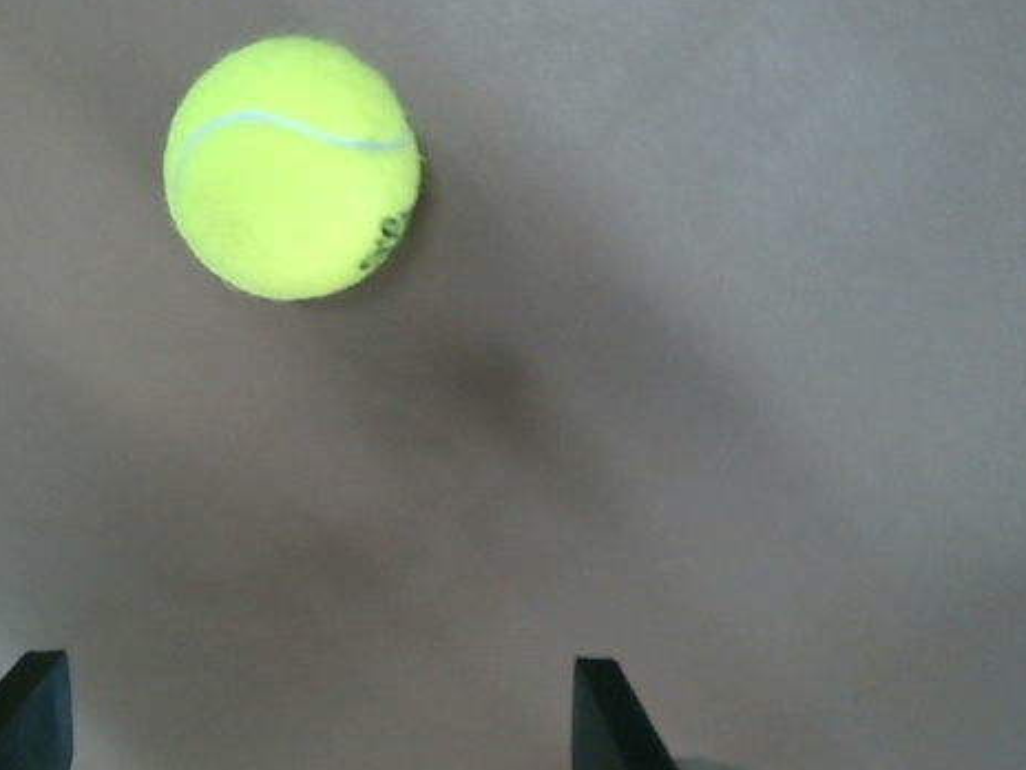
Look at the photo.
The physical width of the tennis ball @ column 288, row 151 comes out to 0.063 m.
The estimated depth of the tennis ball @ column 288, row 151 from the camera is 0.199 m.
